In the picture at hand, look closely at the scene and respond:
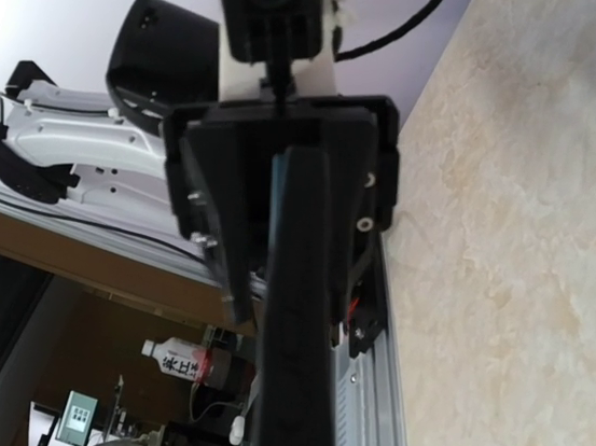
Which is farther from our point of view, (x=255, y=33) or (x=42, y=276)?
(x=42, y=276)

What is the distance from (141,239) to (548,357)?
0.708 m

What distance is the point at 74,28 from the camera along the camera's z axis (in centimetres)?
68.9

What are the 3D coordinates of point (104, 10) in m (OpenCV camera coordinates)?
(-0.255, -0.281, 0.673)

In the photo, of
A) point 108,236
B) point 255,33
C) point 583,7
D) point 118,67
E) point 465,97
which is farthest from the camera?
point 108,236

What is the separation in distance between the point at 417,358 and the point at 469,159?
182mm

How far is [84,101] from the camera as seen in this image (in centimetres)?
41.5

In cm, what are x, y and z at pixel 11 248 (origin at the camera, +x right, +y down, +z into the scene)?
(-98.6, 8.6, 175.8)

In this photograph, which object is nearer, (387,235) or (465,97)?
(465,97)

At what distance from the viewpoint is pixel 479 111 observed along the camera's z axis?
49.8 cm

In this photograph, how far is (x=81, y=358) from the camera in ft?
18.324

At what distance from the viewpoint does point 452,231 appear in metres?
0.472

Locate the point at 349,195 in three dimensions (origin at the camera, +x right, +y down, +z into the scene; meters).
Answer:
(0.018, -0.009, 0.186)

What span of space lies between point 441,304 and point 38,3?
0.635 m

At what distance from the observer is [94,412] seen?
344.4cm

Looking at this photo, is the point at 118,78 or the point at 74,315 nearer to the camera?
the point at 118,78

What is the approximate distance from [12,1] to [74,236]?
1.268 feet

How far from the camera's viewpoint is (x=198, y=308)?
72.98 inches

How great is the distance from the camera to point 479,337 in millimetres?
372

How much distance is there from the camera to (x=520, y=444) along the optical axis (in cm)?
28.7

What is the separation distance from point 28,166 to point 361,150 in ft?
1.211

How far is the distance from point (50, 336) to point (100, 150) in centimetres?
612.4

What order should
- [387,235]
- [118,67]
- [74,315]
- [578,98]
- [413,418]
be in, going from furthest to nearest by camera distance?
[74,315]
[387,235]
[413,418]
[578,98]
[118,67]
